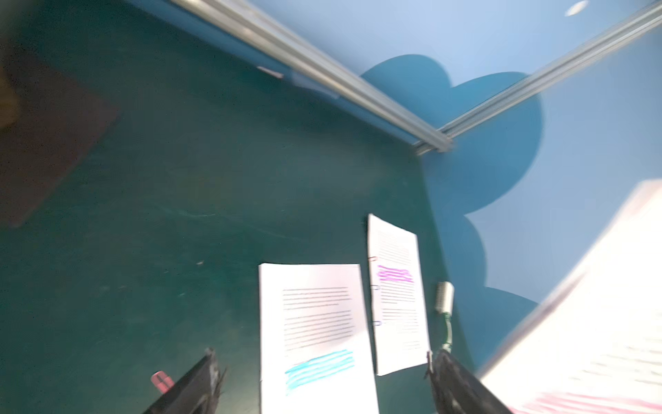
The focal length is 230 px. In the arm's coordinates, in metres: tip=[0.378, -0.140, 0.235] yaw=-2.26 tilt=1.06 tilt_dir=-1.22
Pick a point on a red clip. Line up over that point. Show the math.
Red clip: pixel (162, 381)
Where the gripper would land: (189, 338)
Error right in the image ≈ -0.017 m
Error up in the image ≈ -0.036 m
Image right, in the arm's axes = (cos(yaw), sin(yaw)) = (cos(-2.26), sin(-2.26)) = (-0.636, -0.772)
Image up, in the arm's axes = (-sin(yaw), cos(yaw)) = (0.772, -0.636)
Move = error right × image right + error up × image up = -0.017 × (-0.636, -0.772) + (-0.036) × (0.772, -0.636) = (-0.017, 0.036) m
New position = tip + move = (0.378, -0.140) + (-0.017, 0.036) = (0.361, -0.104) m
Length of the move = √((-0.017)² + 0.036²) = 0.040 m
Lined up before moving (within 0.02 m)? 0.040 ≥ 0.02, so no
